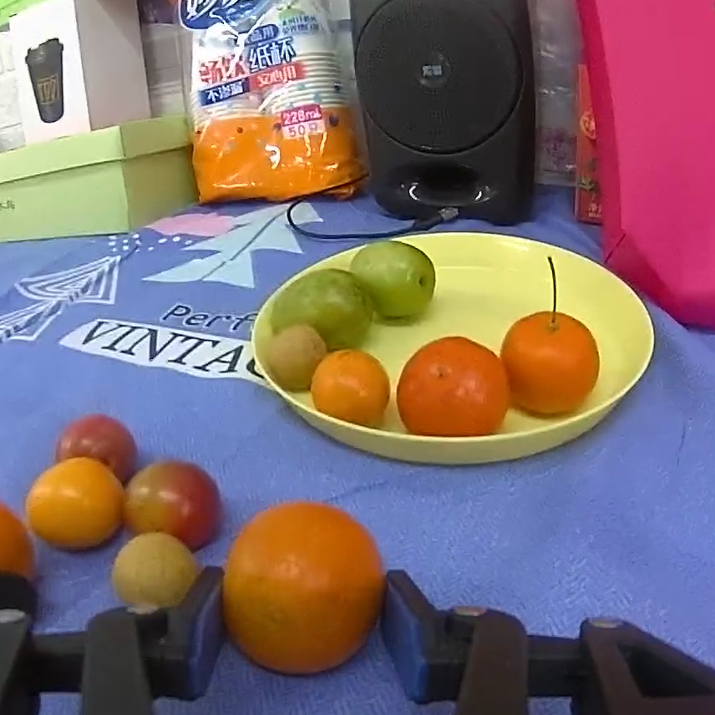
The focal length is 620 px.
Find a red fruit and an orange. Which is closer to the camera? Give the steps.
Red fruit: at (171, 496), depth ≈ 18.9 cm
Orange: at (301, 587), depth ≈ 12.1 cm
Compare the depths: 12.1 < 18.9
Answer: orange
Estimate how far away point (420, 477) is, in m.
0.22
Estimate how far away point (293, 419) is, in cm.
25.7
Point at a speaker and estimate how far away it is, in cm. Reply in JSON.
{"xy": [445, 78], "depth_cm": 36.1}
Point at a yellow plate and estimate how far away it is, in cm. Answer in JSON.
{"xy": [492, 278], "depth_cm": 32.8}
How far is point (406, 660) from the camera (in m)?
0.10
